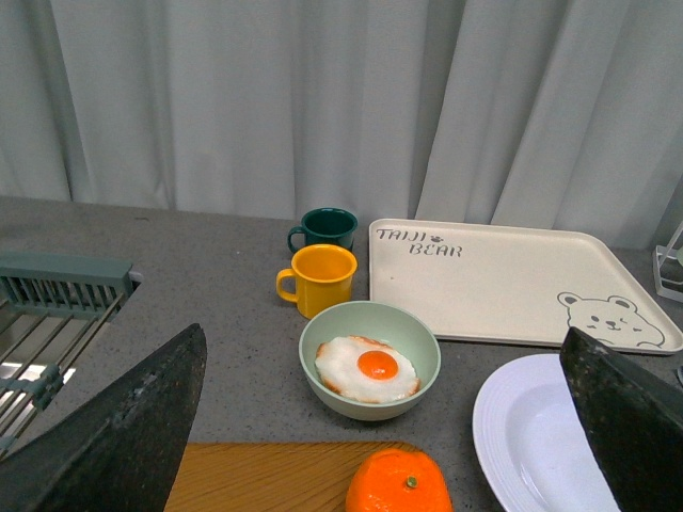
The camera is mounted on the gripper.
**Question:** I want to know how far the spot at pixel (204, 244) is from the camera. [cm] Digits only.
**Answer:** 66.6

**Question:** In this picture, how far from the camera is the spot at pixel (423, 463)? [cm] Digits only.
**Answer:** 29.9

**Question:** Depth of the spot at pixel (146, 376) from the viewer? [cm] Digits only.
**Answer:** 7.8

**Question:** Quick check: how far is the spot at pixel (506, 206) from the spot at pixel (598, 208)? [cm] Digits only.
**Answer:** 14.5

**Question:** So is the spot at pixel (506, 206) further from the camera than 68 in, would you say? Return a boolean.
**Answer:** False

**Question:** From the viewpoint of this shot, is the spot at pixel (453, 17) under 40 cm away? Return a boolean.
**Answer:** False

